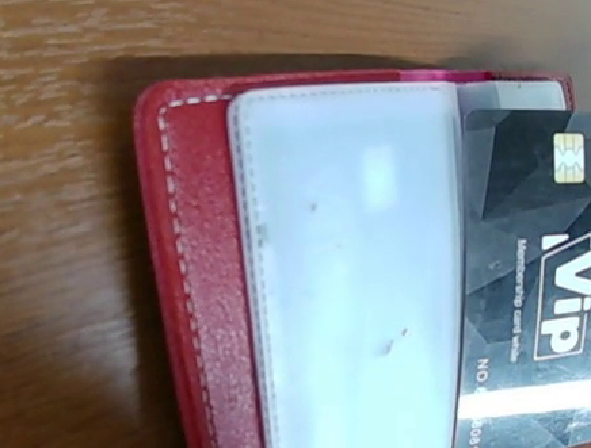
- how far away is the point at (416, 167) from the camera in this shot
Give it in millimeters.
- Somewhere near 106 millimeters.
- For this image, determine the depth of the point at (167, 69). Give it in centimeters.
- It's about 8.4 centimeters away.
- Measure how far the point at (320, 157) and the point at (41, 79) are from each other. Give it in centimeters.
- ~4.5 centimeters
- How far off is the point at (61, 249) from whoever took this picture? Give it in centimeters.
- The camera is 7.4 centimeters from the point at (61, 249).
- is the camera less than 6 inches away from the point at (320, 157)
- yes
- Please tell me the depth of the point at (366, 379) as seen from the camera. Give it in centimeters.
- 10.3 centimeters, roughly.
